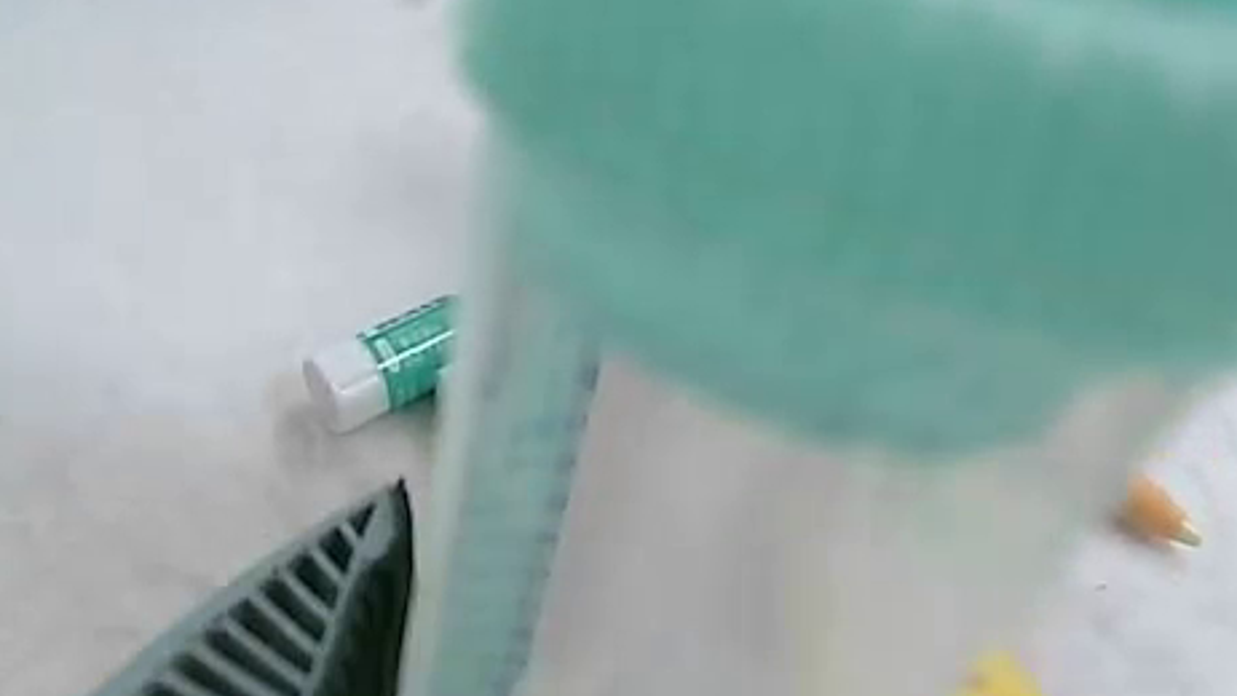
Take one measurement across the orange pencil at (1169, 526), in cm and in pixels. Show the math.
Real size: about 1.8 cm
Edges: (1128, 499), (1197, 545)
Size in pixels = sqrt((1197 - 1128)^2 + (545 - 499)^2) = 83 px
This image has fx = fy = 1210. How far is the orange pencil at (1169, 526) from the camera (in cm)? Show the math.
Depth = focal length * real size / size in pixels = 1210 * 1.8 / 83 = 26.2 cm
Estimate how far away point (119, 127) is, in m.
0.354
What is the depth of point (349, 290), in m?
0.316
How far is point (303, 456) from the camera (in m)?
0.280
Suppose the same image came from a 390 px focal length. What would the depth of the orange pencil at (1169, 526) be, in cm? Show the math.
Depth = focal length * real size / size in pixels = 390 * 1.8 / 83 = 8.5 cm
